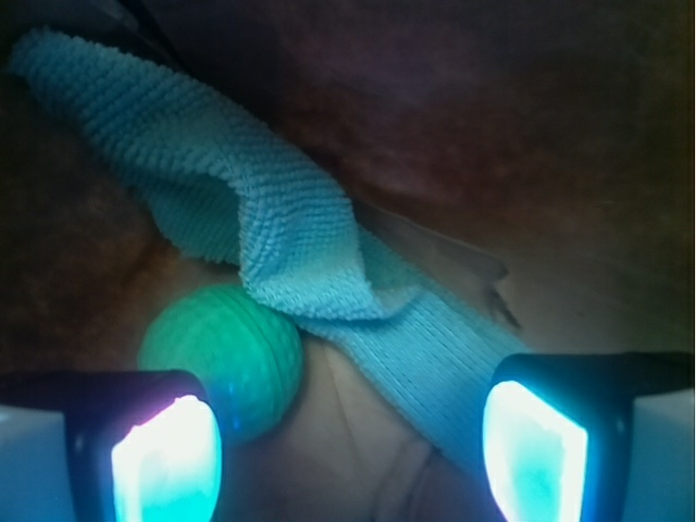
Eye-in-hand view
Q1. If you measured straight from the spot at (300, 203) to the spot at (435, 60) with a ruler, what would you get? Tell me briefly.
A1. Around 43 millimeters.

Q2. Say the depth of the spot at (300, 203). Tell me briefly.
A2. The spot at (300, 203) sits about 79 millimeters away.

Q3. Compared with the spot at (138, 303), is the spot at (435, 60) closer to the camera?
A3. yes

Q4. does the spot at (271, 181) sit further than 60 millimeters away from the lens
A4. yes

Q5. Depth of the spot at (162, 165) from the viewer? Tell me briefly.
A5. Roughly 73 millimeters.

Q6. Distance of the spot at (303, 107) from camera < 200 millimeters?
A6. yes

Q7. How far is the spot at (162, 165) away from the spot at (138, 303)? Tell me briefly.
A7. Best guess: 59 millimeters.

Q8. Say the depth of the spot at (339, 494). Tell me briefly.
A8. It's 97 millimeters away.

